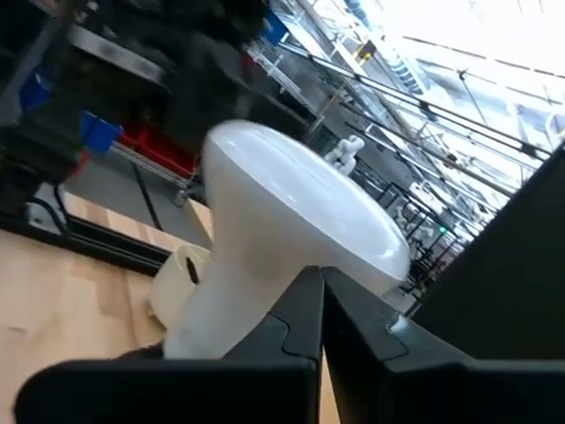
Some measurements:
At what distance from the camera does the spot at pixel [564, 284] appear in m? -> 1.013 m or so.
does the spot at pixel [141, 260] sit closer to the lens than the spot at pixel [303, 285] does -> no
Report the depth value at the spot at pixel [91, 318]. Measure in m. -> Somewhere near 0.447 m.
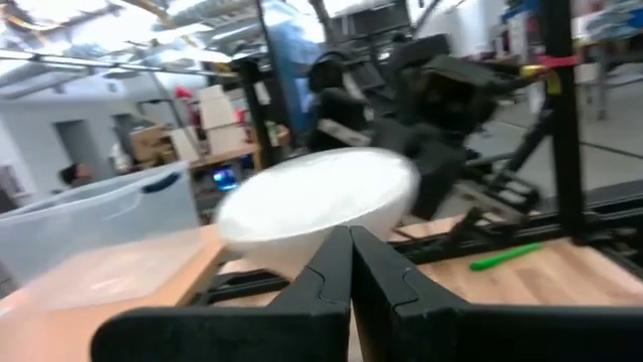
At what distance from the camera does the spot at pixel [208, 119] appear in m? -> 2.238 m or so.
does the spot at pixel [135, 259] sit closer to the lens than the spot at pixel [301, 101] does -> yes
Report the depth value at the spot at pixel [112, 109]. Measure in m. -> Somewhere near 5.329 m.
